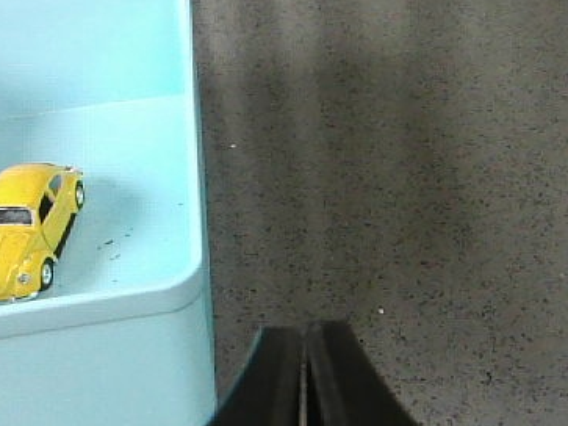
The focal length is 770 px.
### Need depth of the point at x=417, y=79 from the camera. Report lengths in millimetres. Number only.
573

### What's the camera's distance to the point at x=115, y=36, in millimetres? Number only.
550

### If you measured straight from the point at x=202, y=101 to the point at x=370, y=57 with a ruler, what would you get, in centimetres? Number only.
13.9

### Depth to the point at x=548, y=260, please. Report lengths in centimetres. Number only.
41.4

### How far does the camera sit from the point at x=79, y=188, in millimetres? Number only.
476

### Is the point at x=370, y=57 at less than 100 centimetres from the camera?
yes

